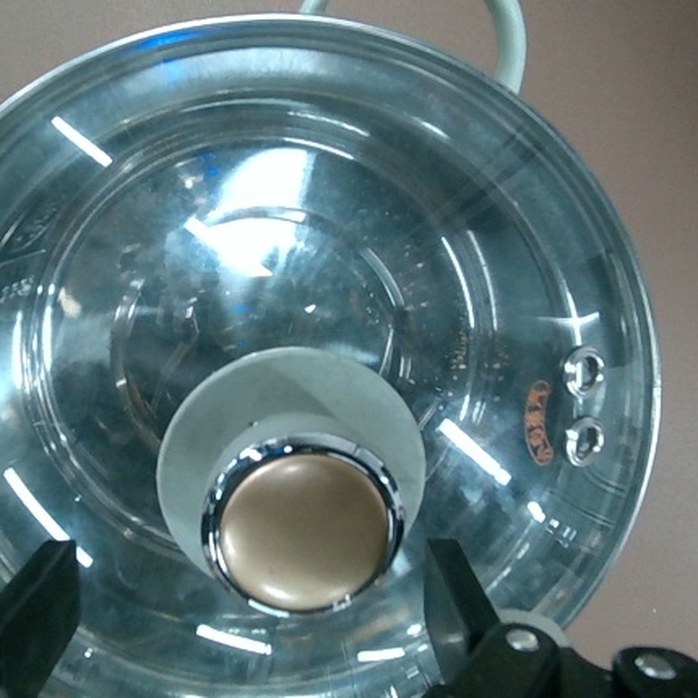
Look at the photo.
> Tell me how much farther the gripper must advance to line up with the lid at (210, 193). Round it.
6 cm
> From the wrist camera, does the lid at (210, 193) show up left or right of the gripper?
left
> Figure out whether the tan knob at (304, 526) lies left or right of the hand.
right
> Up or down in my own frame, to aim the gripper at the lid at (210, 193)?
up
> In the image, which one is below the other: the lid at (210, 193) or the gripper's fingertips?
the gripper's fingertips
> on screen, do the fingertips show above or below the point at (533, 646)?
above
